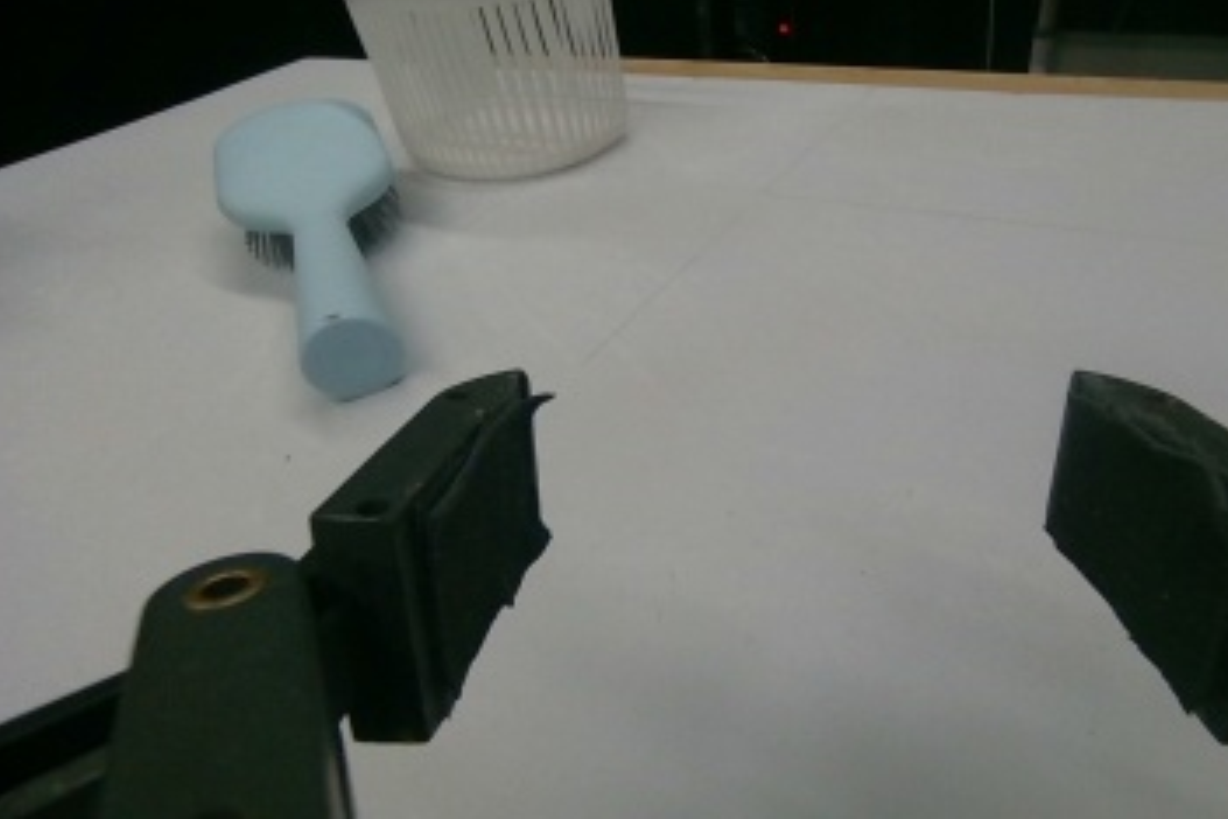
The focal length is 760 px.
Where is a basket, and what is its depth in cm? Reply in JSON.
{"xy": [495, 57], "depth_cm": 33.8}
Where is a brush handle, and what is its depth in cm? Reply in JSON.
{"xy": [351, 348], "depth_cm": 23.1}
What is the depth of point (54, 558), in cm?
20.2
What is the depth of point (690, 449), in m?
0.21
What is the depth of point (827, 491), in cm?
19.2
